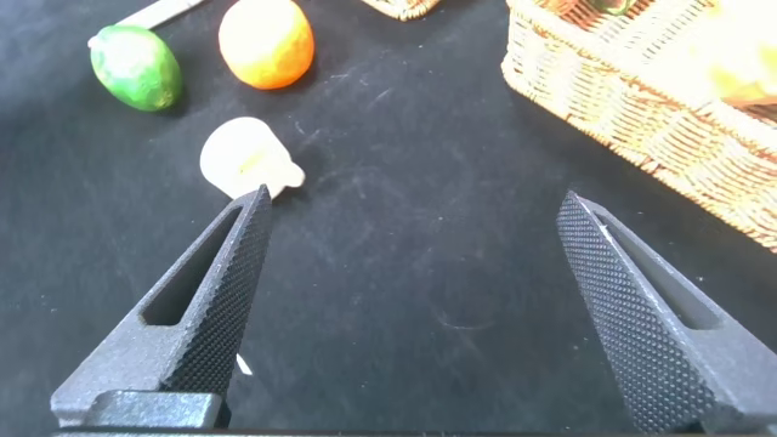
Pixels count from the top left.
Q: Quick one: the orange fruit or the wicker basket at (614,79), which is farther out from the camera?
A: orange fruit
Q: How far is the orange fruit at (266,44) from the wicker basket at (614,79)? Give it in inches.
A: 9.4
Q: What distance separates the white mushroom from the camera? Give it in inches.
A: 10.6
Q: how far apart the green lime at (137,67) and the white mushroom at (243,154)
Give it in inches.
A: 5.5
